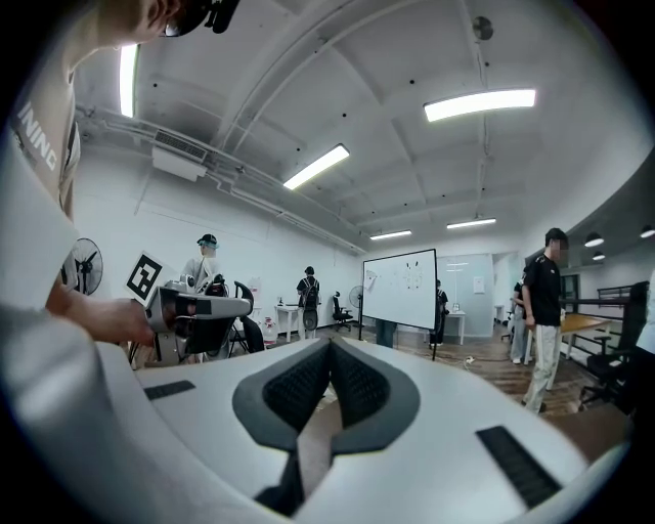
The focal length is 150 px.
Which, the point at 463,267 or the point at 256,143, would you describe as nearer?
the point at 256,143

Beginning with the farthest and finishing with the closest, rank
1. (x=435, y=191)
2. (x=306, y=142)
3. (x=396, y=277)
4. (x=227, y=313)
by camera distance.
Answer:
(x=435, y=191), (x=306, y=142), (x=396, y=277), (x=227, y=313)

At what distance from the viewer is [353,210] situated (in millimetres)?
4660

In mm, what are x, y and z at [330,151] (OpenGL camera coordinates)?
(-17, 1328, -1609)

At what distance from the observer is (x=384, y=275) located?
211.0 cm

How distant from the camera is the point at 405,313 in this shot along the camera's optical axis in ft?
5.683

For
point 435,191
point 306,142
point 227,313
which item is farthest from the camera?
point 435,191

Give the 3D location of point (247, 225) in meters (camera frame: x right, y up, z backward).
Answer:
(-1.770, 0.788, -2.961)

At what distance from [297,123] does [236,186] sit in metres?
1.549

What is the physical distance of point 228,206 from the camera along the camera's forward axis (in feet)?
8.762

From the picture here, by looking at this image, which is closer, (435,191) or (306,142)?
(306,142)

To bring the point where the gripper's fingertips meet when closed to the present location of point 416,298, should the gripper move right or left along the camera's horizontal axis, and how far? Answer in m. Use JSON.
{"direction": "right", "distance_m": 0.995}

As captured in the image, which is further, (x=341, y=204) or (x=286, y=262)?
(x=341, y=204)

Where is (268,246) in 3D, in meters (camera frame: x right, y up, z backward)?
(-1.410, 0.382, -3.311)

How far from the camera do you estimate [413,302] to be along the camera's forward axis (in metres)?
1.664

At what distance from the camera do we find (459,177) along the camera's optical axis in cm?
256.6

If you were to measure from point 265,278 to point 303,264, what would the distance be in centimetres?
112.6

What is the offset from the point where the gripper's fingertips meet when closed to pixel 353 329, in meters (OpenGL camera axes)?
(0.703, -2.023, -4.511)

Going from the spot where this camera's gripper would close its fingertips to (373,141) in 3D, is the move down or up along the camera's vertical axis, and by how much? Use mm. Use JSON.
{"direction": "up", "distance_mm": 2144}

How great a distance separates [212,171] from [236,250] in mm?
1505

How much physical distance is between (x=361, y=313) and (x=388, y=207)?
3348mm

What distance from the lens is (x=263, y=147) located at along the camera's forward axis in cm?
231.4

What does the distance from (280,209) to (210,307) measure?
125.02 inches

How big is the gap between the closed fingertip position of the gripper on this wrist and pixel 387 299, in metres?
2.094

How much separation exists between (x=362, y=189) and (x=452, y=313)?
3713mm

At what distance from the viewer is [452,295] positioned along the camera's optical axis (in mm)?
3643

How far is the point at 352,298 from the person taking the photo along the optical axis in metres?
5.389
